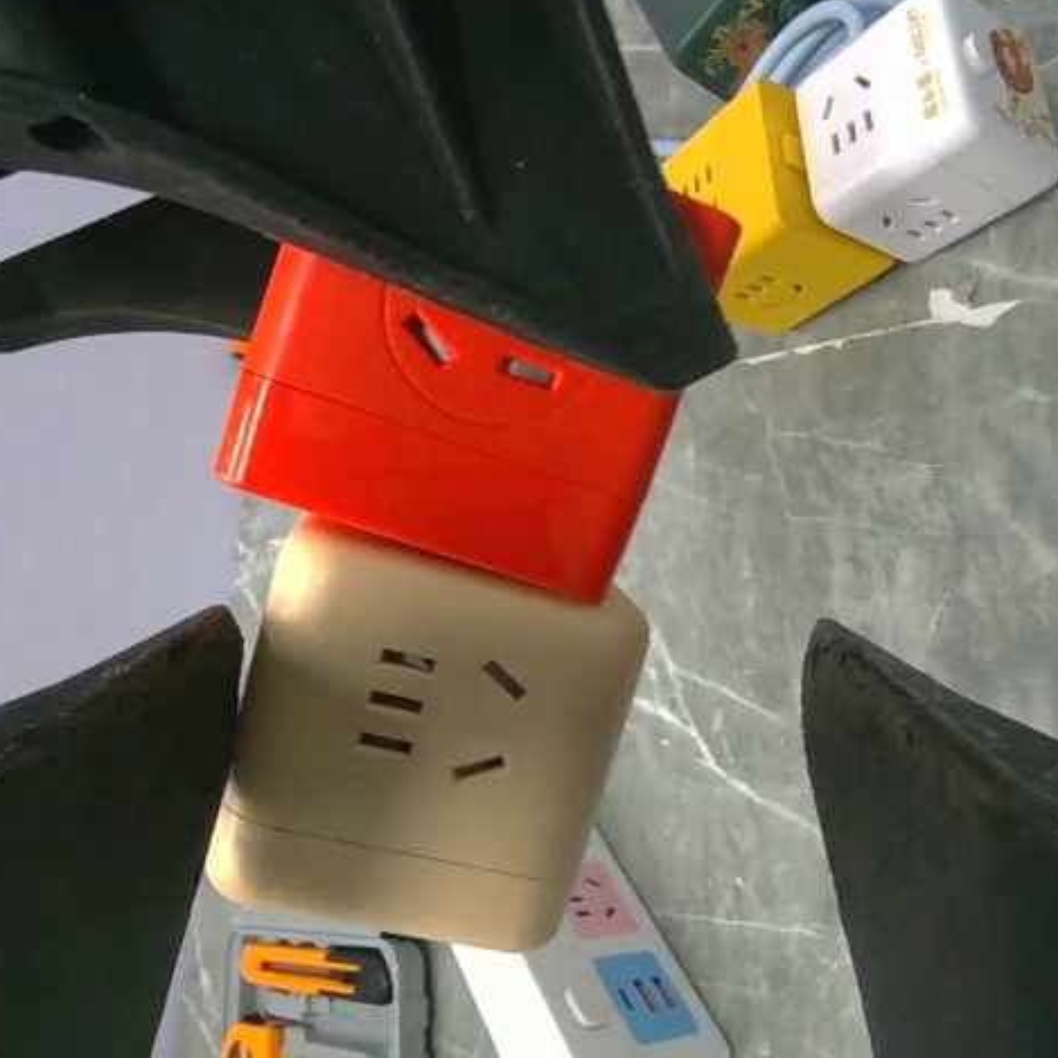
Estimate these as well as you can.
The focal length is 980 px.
How wide is the beige cube adapter at pixel x=441, y=684, for grasping purposes? I'd put it at 2.1 in.
How far is the white plastic power strip at pixel x=594, y=995 from me, looking through this camera? The white plastic power strip at pixel x=594, y=995 sits about 13.1 in away.
Where along the depth axis is the beige cube adapter at pixel x=441, y=684, counting from the camera? That's 5.4 in.
